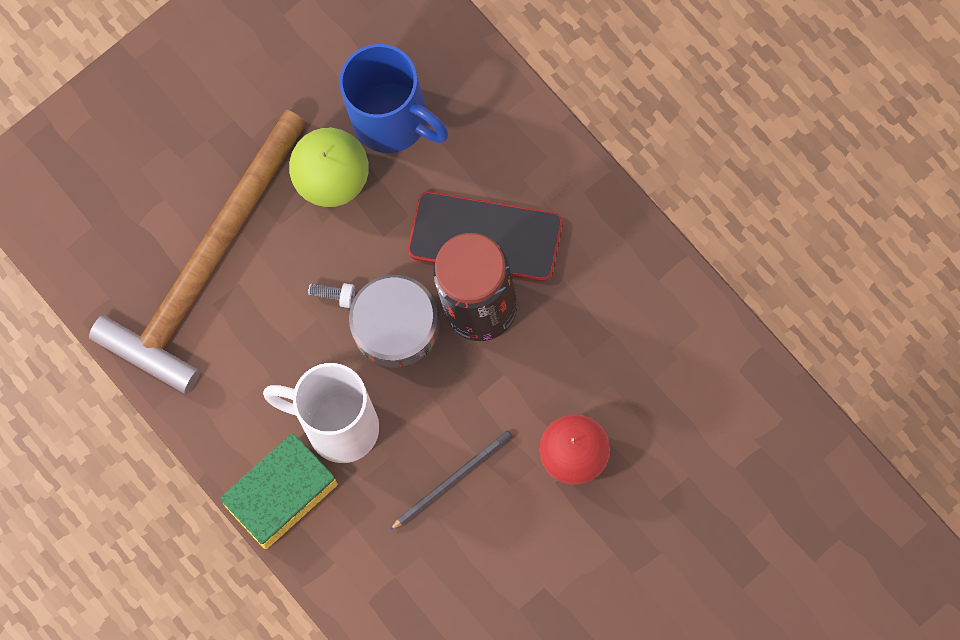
The mug @ (386, 100) has a depth from the camera of 10.9ft.
The depth of the can @ (394, 321) is 10.6ft.
Of the spot at (831, 154) and the pencil @ (452, 479), the one nearer the lens is the pencil @ (452, 479).
The distance from the camera to the spot at (327, 398) comes out to 10.7ft.
The phone @ (492, 220) appears at a camera distance of 10.8ft.
From the viewpoint of this photo, the spot at (2, 452) is 13.2ft away.
